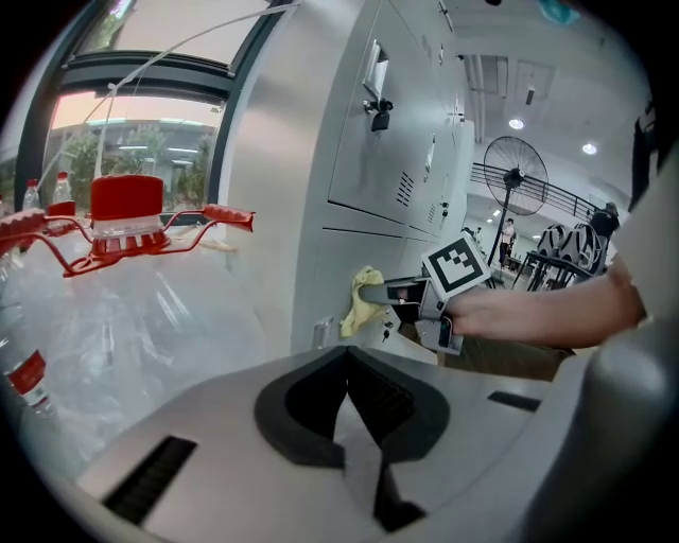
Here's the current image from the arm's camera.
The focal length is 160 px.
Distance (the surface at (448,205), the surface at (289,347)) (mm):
765
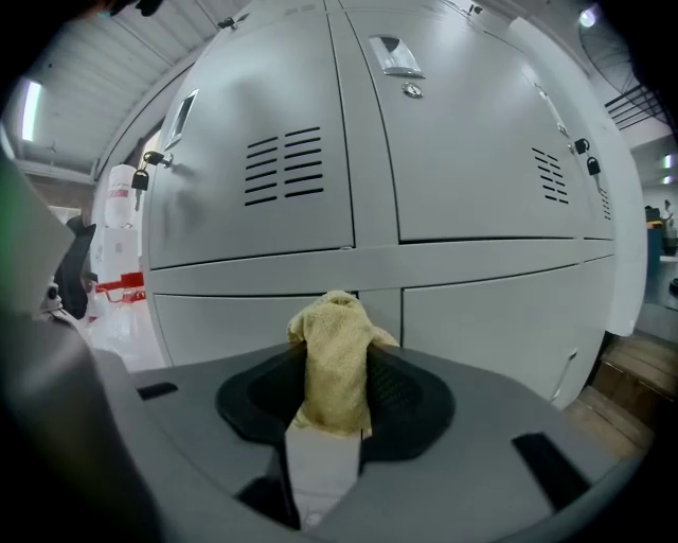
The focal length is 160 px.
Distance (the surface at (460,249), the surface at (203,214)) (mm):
224
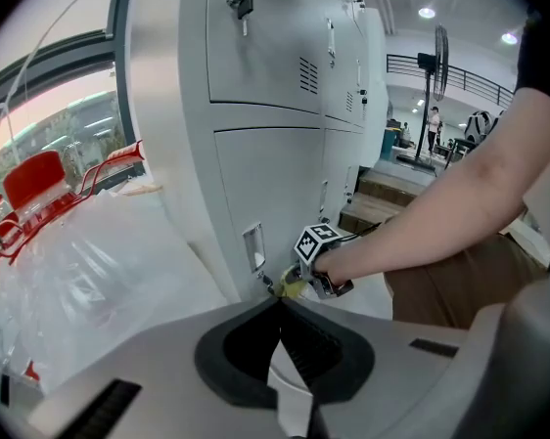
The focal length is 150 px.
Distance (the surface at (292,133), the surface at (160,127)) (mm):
208
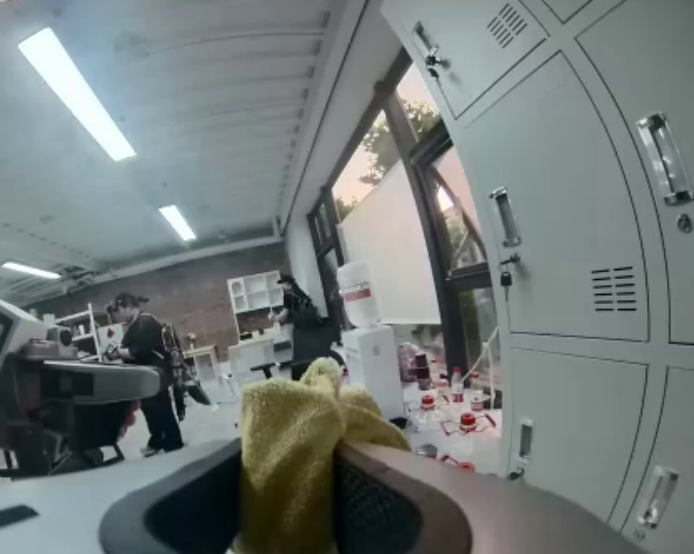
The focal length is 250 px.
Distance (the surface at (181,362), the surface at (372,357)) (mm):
1946
